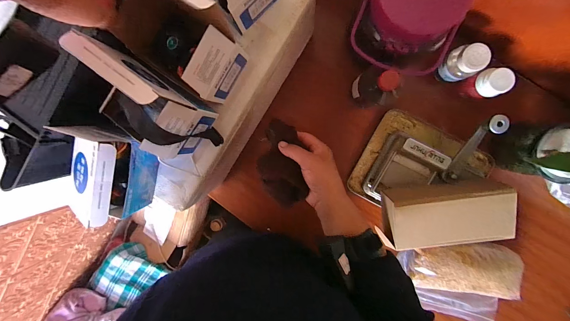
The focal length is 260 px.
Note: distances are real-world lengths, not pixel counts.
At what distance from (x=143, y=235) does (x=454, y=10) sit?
41.99 inches

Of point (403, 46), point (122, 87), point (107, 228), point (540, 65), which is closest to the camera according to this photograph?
point (122, 87)

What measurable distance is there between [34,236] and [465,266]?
94.8cm

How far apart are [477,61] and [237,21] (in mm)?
397

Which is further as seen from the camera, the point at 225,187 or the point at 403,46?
the point at 225,187

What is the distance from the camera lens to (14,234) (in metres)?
0.549

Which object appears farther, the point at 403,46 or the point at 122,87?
the point at 403,46

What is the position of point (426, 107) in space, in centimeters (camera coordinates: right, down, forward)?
(34.3, -12.9, 63.5)

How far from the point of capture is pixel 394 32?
1.171ft

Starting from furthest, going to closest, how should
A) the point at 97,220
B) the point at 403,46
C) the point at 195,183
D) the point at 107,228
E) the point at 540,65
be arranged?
the point at 107,228 > the point at 540,65 > the point at 195,183 > the point at 403,46 > the point at 97,220

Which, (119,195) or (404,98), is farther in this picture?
(404,98)

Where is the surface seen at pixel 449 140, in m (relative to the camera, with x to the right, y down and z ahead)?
(0.345, -0.042, 0.548)

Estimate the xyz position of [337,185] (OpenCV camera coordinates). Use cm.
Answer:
(7.2, 3.5, 36.2)

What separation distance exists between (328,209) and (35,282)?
33.85 inches

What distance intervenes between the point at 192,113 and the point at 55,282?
2.914ft

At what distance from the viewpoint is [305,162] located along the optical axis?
0.367m

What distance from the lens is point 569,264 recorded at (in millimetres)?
598

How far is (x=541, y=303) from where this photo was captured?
59.3 cm

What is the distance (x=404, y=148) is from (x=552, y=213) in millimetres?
413

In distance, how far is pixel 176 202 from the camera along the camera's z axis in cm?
41.9

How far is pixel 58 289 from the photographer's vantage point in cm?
84.7

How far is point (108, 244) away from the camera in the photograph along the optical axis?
0.965 m

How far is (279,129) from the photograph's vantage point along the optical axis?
40.1 cm
